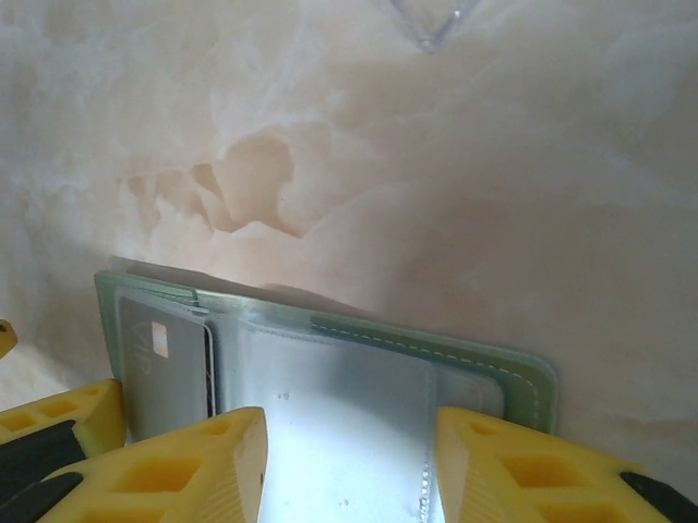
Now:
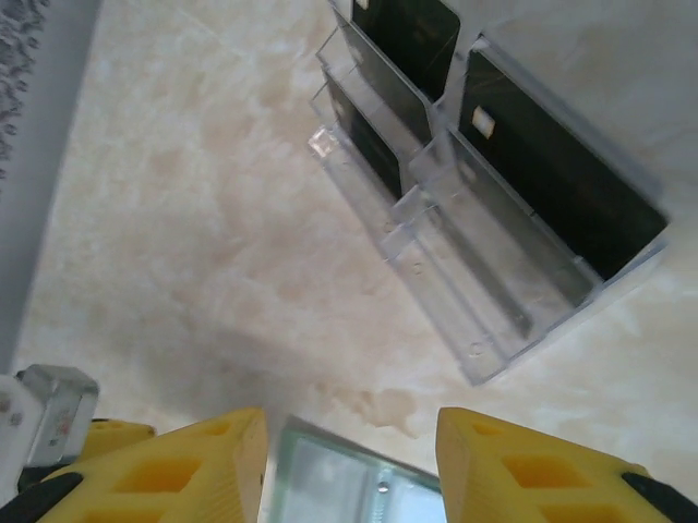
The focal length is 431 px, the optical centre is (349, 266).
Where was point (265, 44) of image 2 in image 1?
out of view
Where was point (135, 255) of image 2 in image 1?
out of view
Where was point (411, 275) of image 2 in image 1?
out of view
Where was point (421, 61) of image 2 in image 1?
out of view
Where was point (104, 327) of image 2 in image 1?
out of view
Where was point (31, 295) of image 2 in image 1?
out of view
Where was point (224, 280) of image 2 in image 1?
out of view
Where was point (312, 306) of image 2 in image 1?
[94, 28]
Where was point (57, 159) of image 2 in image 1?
out of view
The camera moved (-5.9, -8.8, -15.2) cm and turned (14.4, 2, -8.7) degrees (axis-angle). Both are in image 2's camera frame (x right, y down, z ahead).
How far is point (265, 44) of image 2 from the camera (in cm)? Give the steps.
Same point in image 1: out of view, so can't triangulate
Depth by eye ≈ 38.6 cm
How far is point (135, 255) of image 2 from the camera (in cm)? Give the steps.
Same point in image 1: out of view, so can't triangulate
Depth by eye ≈ 44.2 cm
